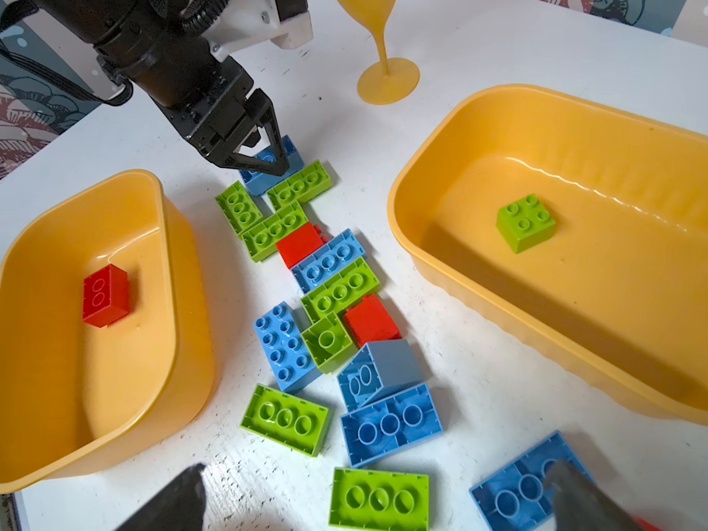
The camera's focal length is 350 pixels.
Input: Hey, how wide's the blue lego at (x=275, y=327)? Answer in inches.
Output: 1.2 inches
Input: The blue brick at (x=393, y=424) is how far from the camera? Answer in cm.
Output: The depth is 23.8 centimeters.
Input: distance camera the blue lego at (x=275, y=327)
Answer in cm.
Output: Its depth is about 28.4 centimeters.
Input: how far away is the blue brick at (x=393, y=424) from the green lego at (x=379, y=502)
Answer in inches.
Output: I get 1.8 inches.
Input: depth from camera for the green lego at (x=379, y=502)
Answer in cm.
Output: I'd say 22.6 centimeters.
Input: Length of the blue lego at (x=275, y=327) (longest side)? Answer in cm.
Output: Estimated 6.6 centimeters.
